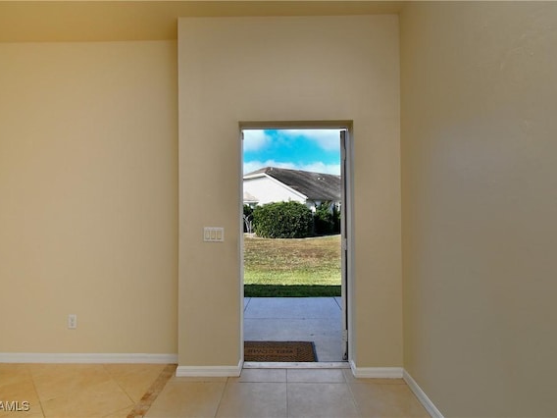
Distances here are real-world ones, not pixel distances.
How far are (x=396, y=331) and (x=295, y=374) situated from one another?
0.84 metres

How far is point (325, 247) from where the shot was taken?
6.07m

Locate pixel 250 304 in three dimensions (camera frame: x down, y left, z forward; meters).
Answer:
(1.37, 0.40, 4.22)

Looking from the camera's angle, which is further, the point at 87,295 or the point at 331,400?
the point at 87,295

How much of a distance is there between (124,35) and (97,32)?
0.67ft

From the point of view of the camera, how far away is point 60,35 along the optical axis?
2487 mm

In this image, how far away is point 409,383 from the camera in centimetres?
212

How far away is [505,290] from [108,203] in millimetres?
2785

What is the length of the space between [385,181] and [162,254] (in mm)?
1948

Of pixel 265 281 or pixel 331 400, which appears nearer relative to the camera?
pixel 331 400

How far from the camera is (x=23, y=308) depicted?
2562 mm

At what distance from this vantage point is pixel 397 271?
2258mm

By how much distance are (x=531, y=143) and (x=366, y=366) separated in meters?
1.86

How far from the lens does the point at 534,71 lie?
42.5 inches

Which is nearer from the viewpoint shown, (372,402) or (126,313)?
(372,402)

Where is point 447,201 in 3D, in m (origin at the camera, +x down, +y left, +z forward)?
(-0.04, -0.93, 1.64)

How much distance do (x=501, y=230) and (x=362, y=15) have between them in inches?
76.2

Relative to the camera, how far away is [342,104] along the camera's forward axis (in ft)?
7.58

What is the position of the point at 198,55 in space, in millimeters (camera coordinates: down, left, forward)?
(-1207, 630, 2316)

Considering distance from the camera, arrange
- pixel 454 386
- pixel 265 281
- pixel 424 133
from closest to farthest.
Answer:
pixel 454 386, pixel 424 133, pixel 265 281

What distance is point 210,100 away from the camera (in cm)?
231

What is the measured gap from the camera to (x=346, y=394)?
2.03 metres

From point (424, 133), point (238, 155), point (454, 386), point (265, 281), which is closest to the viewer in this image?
point (454, 386)
